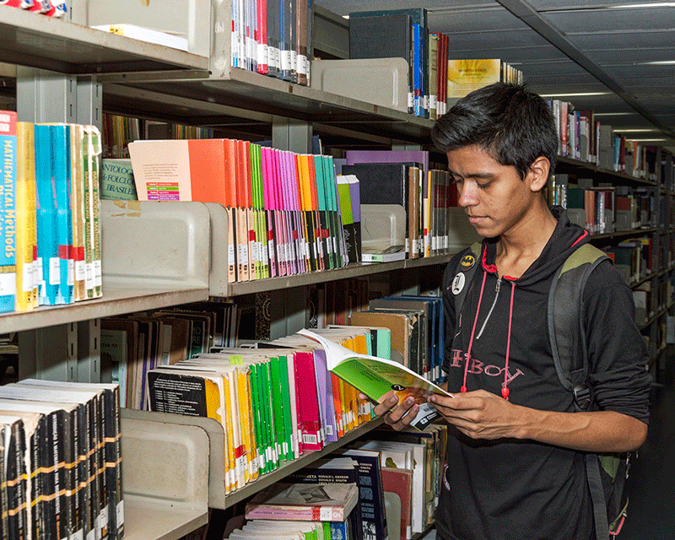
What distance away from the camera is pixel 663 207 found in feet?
27.9

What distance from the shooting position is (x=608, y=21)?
160 inches

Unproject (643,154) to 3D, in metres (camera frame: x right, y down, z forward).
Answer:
(3.31, -1.25, 7.55)

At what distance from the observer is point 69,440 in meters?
1.12

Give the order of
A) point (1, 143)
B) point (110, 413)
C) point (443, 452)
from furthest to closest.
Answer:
point (443, 452) > point (110, 413) > point (1, 143)

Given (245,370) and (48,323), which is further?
(245,370)

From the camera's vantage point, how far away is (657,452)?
511 centimetres

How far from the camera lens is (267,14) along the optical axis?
5.57 ft

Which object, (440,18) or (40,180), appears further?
(440,18)

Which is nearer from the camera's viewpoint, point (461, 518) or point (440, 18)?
point (461, 518)

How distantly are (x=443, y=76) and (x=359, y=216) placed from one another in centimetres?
88

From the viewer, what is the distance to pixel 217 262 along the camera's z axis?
4.73ft

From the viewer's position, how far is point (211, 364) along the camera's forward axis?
5.45 ft

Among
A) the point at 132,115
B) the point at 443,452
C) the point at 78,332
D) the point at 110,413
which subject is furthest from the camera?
the point at 443,452

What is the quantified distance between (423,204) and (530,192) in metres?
0.94

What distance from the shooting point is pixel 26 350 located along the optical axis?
1.41 metres

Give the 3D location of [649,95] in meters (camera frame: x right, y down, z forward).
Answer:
(2.98, -1.67, 6.68)

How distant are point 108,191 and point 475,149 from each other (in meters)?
0.84

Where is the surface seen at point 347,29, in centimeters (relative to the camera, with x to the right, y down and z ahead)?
(4, -96, 280)

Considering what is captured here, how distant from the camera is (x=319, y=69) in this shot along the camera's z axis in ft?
8.23

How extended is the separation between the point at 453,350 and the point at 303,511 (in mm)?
656

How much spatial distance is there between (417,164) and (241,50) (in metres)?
1.05

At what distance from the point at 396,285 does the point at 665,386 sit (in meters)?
5.15
